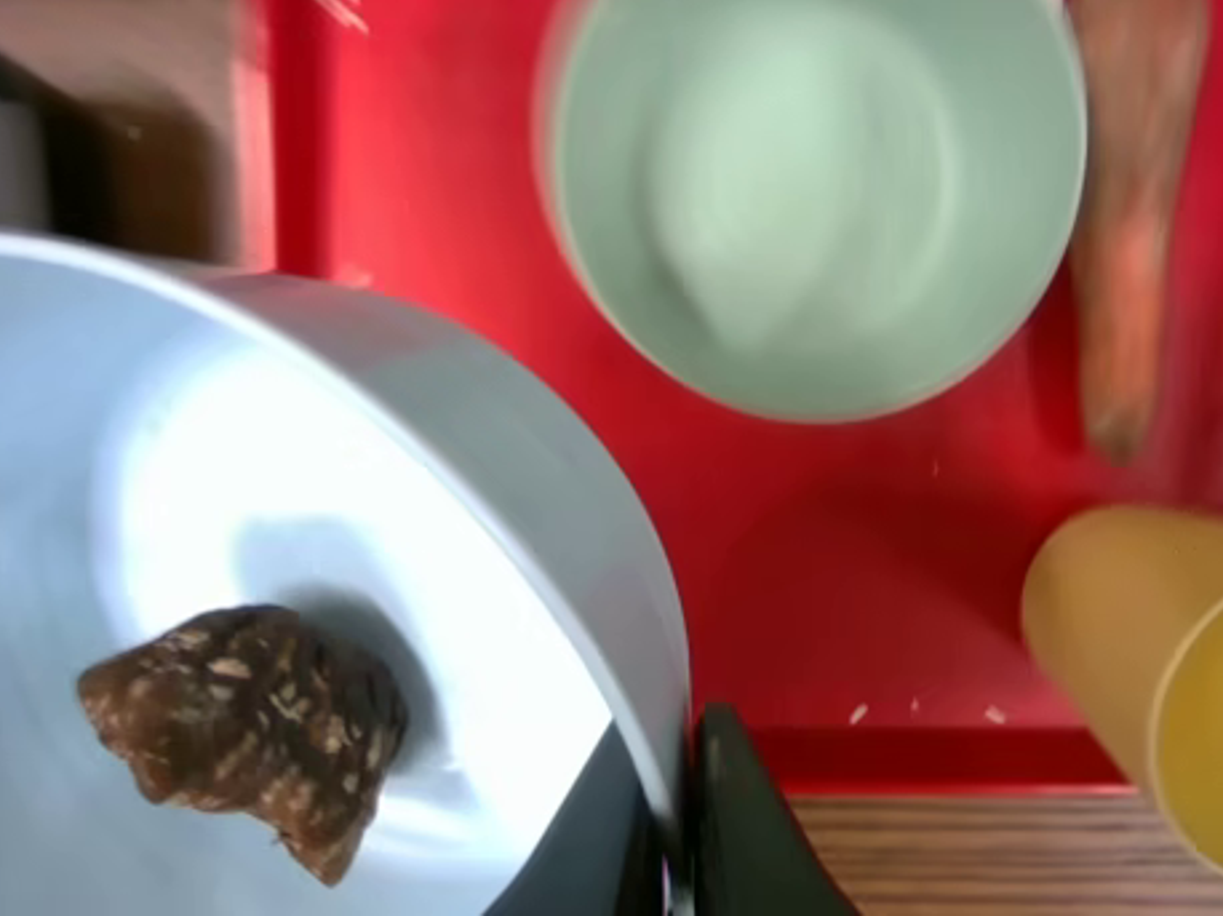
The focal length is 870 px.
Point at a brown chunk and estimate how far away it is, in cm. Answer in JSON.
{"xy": [247, 711], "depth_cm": 11.9}
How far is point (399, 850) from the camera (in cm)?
13.6
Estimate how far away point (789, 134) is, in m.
0.229
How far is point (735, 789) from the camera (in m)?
0.071
